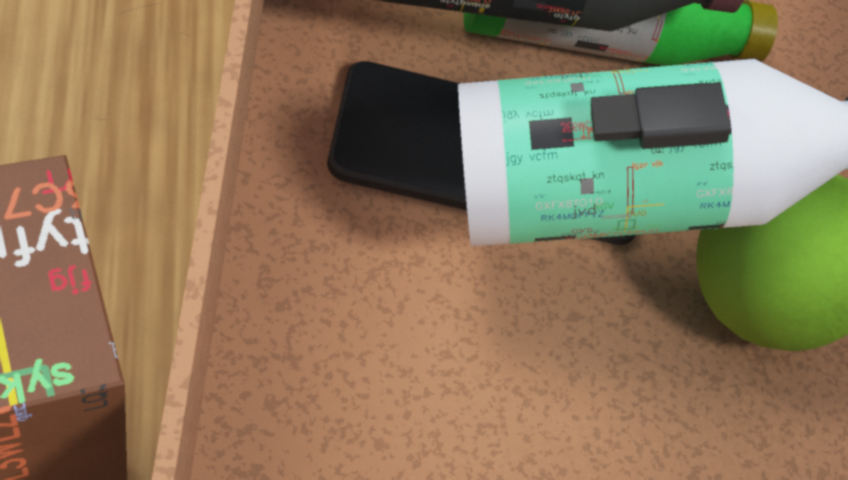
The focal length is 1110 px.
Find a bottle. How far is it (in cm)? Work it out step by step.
Location: (653, 35)
Edge pixels: (522, 41), (776, 29)
Span in the image = √((776 − 522)² + (41 − 29)²) = 254 px
True span ≈ 12.7 cm
Depth = focal length × true span / span in the image = 1110 × 12.7 / 254 = 55.5 cm
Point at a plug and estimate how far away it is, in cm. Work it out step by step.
Location: (663, 116)
Edge pixels: (591, 121), (727, 112)
Span in the image = √((727 − 591)² + (121 − 112)²) = 136 px
True span ≈ 4.7 cm
Depth = focal length × true span / span in the image = 1110 × 4.7 / 136 = 38.4 cm
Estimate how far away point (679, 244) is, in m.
0.51
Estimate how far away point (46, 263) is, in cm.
25.6
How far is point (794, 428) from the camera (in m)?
0.47
